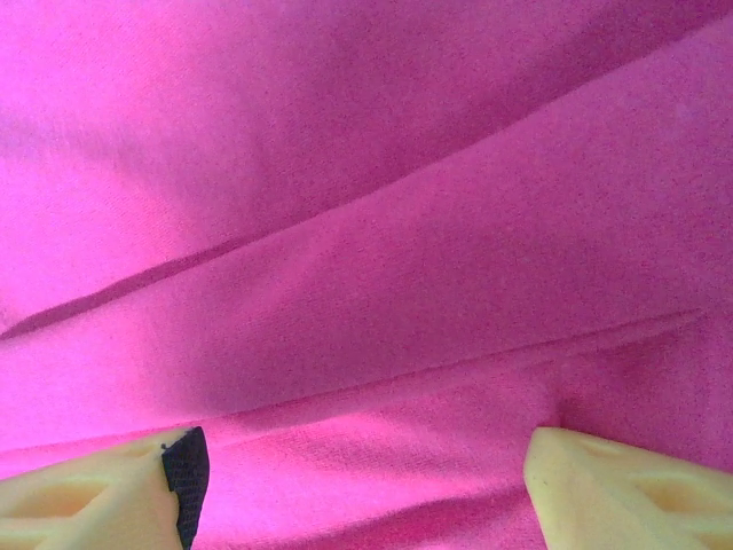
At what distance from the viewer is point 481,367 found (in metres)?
0.09

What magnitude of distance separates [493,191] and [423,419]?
0.05 metres

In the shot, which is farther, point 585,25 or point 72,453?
point 72,453

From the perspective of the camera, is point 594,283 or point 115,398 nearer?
point 594,283

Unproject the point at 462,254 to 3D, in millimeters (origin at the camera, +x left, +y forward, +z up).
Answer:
(-18, 87, 5)

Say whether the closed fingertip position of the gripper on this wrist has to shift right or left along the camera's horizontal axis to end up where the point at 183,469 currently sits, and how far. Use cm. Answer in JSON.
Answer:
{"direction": "left", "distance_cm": 3.5}

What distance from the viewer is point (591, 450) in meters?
0.08

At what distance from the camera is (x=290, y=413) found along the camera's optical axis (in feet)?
0.34

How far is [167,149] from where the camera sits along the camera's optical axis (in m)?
0.10

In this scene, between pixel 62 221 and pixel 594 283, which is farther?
pixel 62 221

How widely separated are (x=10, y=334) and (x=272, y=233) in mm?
89

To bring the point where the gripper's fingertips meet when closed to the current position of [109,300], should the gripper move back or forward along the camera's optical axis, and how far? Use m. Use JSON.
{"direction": "forward", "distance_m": 0.024}

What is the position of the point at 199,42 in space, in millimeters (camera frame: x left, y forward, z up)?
(36, 96, 51)

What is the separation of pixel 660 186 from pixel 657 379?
3.5 cm

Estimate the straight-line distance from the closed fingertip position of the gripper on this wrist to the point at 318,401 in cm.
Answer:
1.6

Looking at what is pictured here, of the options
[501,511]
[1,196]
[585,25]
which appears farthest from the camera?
[1,196]

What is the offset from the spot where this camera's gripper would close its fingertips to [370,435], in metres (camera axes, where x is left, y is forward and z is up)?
(0.000, 0.007, 0.001)

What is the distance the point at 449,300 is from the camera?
89 mm

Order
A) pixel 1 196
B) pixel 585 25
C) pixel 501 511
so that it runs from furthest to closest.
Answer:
pixel 1 196 > pixel 501 511 > pixel 585 25

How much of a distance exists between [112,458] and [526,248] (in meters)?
0.08

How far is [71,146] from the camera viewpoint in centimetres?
10.9

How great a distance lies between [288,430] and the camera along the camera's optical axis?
106 mm

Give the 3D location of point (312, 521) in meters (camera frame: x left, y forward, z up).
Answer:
(0.013, 0.110, -0.059)

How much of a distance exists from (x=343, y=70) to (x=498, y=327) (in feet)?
0.19

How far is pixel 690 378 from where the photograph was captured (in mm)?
80

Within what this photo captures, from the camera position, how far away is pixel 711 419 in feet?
0.26
